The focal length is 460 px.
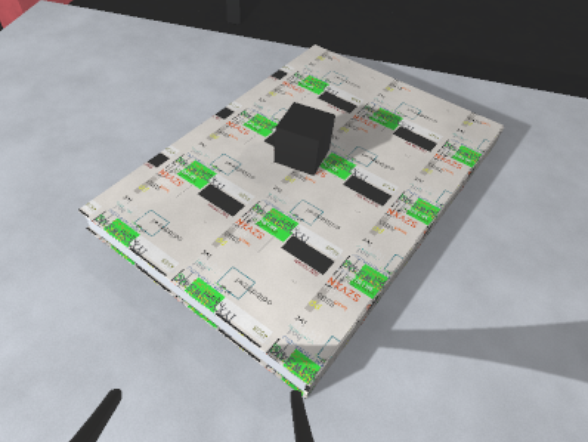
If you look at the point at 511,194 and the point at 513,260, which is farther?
the point at 511,194

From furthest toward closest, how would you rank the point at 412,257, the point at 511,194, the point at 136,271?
the point at 511,194, the point at 412,257, the point at 136,271

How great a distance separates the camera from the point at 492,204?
31.7 centimetres

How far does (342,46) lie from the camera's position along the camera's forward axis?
1.719 metres

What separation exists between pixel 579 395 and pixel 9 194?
1.140 feet

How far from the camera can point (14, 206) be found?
287 millimetres

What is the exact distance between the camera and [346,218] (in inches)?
10.87

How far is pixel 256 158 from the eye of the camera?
30.4 cm

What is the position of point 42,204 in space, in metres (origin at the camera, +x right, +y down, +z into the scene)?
(-0.161, -0.010, 0.289)

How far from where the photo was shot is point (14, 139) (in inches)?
12.84

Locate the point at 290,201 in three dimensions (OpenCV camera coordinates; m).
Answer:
(-0.003, -0.012, 0.281)

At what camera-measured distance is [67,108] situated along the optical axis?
1.156 feet

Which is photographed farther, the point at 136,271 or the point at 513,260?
the point at 513,260

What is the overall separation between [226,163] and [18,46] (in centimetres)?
25.4

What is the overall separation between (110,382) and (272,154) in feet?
0.553

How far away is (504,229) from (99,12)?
412mm

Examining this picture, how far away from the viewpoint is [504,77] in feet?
5.414
